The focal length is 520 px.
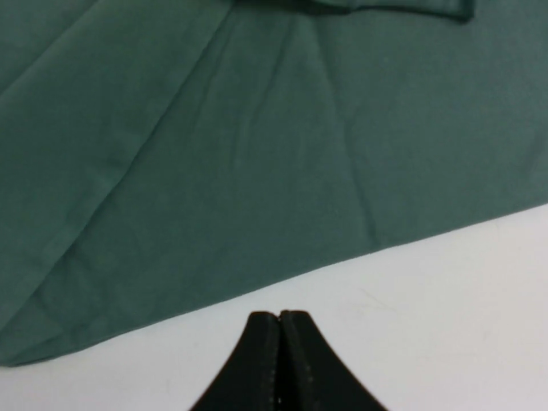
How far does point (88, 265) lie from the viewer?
0.271 m

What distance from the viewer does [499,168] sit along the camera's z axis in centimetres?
23.6

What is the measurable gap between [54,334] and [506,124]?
24.6cm

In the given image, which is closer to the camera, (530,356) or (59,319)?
(530,356)

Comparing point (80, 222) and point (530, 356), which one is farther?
point (80, 222)

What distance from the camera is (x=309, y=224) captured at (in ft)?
0.828

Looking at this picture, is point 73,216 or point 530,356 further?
point 73,216

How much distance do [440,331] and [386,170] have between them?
0.078 meters

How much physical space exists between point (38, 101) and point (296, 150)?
136 millimetres

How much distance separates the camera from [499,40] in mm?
237

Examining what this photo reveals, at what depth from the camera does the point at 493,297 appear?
23.5 centimetres

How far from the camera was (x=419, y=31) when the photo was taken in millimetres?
243

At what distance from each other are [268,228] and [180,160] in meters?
0.058

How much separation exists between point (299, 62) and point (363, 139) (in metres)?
0.049

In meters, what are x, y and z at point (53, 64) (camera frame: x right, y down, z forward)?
(-0.114, -0.073, 0.267)

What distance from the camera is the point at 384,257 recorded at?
245 mm

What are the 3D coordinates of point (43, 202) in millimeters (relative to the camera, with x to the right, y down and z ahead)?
(-120, -2, 266)

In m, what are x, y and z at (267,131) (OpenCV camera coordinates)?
(-0.003, -0.037, 0.257)

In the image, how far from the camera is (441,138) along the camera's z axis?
0.241 m

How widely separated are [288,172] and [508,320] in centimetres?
12.1

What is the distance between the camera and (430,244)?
0.241 metres
